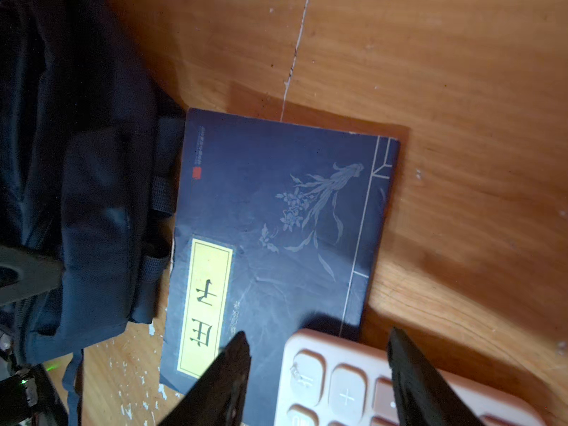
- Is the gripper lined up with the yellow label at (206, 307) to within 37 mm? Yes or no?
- no
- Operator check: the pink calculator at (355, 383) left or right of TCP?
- right
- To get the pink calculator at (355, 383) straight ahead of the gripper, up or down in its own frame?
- down
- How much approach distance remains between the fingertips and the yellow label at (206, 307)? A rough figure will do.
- 0.06 m
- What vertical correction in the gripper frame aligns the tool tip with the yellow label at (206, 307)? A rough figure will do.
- down 0.04 m
